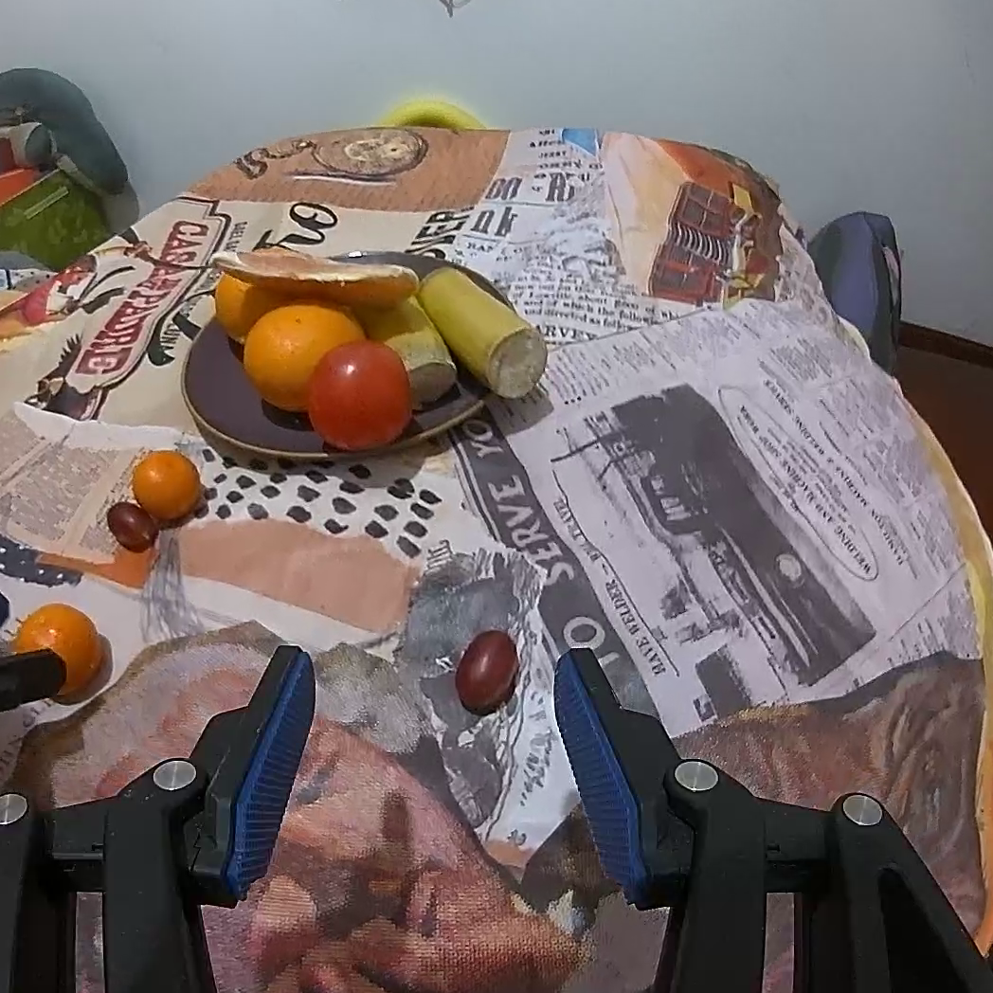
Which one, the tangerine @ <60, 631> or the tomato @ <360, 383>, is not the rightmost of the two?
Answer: The tangerine
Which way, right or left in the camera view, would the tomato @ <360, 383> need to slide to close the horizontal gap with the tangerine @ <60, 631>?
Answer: Left
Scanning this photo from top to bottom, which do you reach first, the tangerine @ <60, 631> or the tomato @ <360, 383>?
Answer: The tomato
